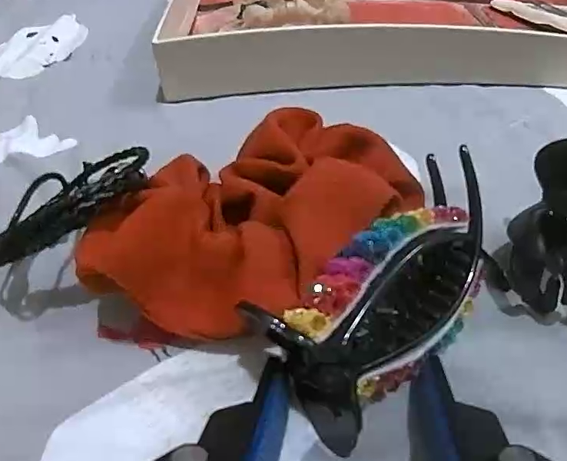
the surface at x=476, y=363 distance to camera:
12.3 cm
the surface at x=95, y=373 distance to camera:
13.2 cm
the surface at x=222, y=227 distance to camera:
13.1 cm
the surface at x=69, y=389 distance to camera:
12.8 cm
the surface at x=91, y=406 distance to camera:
12.3 cm
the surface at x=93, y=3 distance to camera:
36.1 cm
